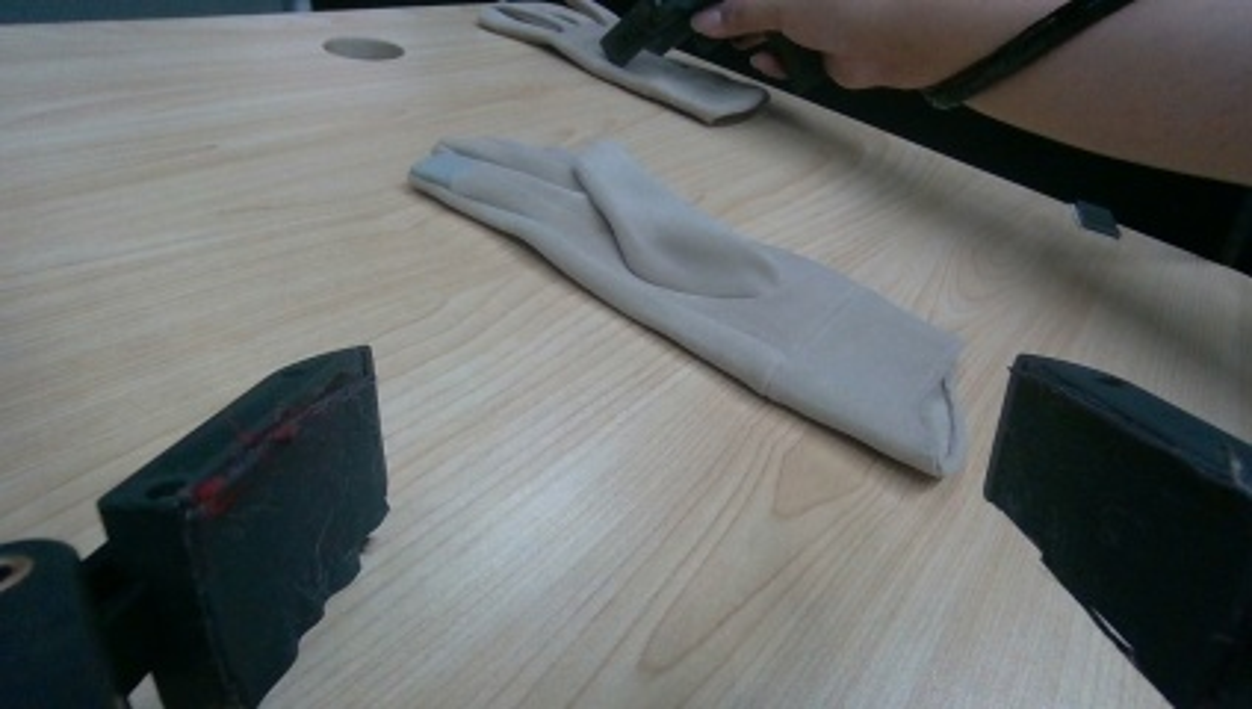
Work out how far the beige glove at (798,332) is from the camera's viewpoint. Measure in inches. 9.3 in
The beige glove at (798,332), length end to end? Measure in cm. 23.8 cm
